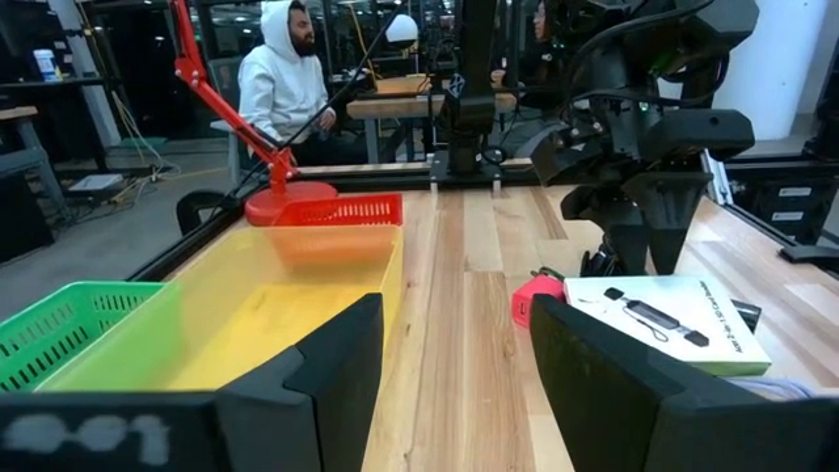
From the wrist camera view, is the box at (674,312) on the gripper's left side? no
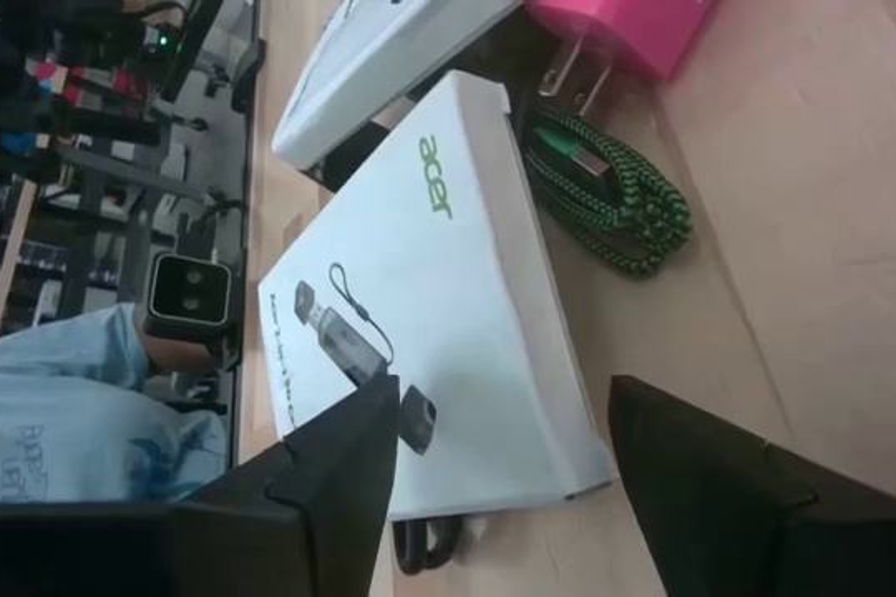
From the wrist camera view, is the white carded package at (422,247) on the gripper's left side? yes
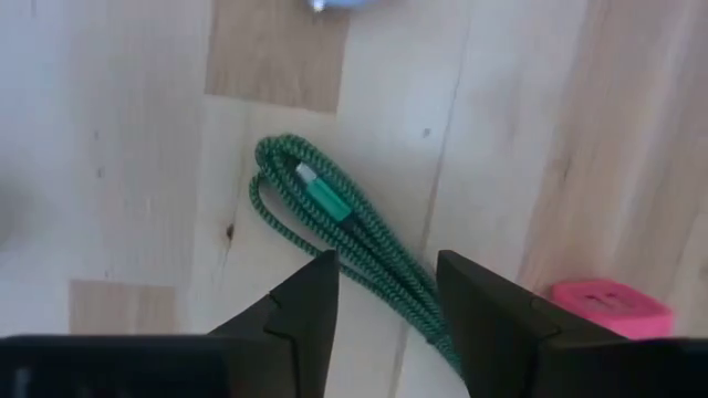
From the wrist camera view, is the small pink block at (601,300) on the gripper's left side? no
